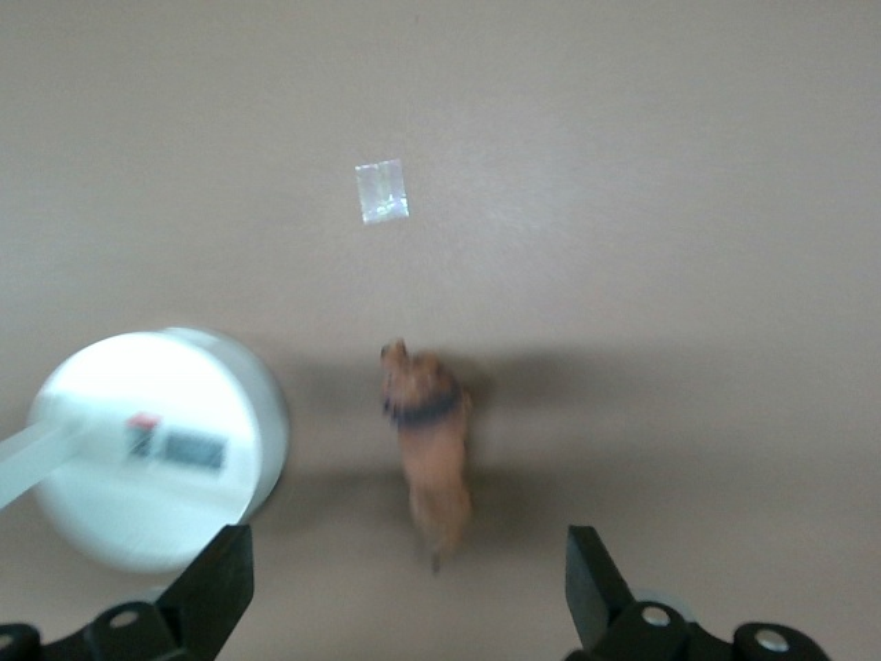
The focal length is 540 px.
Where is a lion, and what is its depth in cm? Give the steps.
Pixel: (432, 455)
Edge pixels: (401, 459), (467, 442)
Apparent span = sqrt((467 - 401)^2 + (459 - 442)^2) = 68 px
Physical span: about 3.2 cm
Distance from the camera = focal length * physical span / apparent span = 540 * 3.2 / 68 = 25.4 cm
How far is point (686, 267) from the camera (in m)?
0.27
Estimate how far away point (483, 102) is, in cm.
26.6
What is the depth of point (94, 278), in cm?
29.2
